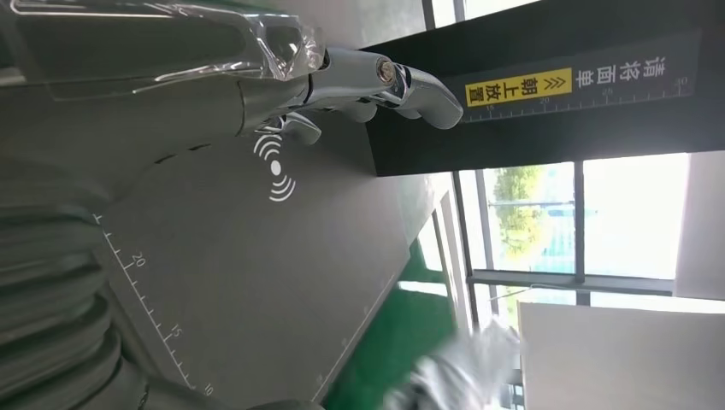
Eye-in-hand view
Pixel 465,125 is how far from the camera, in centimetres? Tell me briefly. From the viewpoint of this photo, pixel 465,125 is 38.8 centimeters away.
